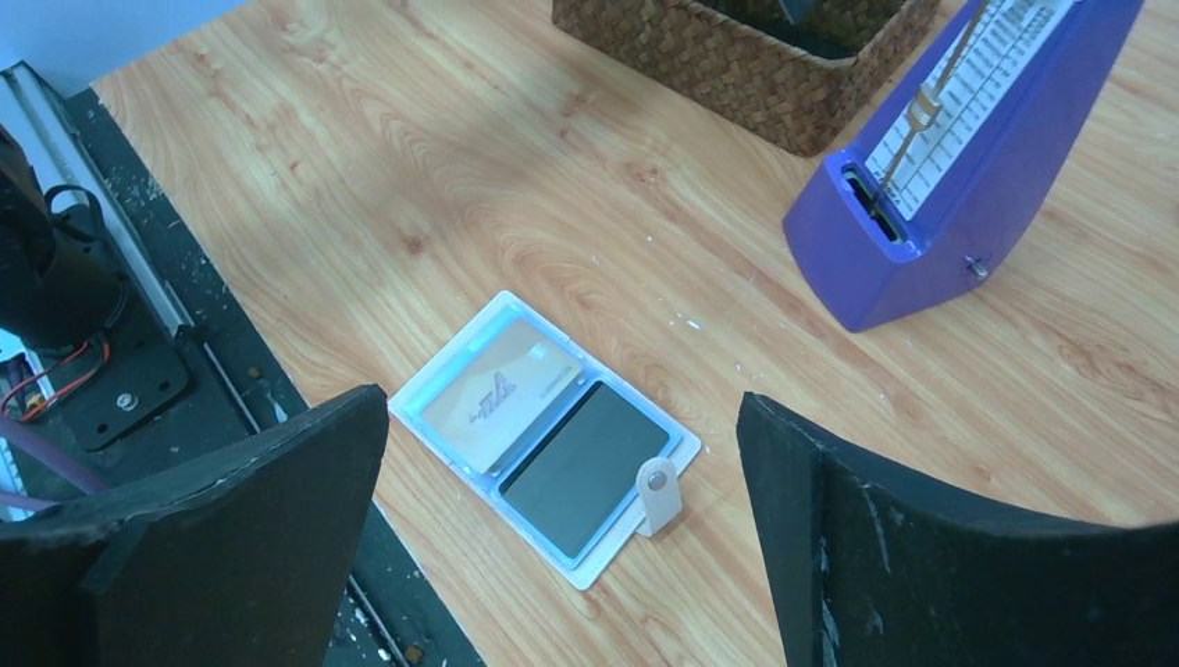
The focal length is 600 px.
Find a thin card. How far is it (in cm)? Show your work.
Pixel: (505, 388)
Opposite edges: (449, 446), (550, 340)
Span in pixels = √((550 − 449)² + (446 − 340)²) = 146 px
True span ≈ 8.5 cm
Distance = focal length × true span / span in pixels = 600 × 8.5 / 146 = 34.9 cm
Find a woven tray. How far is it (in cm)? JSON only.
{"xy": [791, 93], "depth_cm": 39.1}
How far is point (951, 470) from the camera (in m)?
0.322
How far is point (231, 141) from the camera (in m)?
0.472
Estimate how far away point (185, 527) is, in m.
0.075
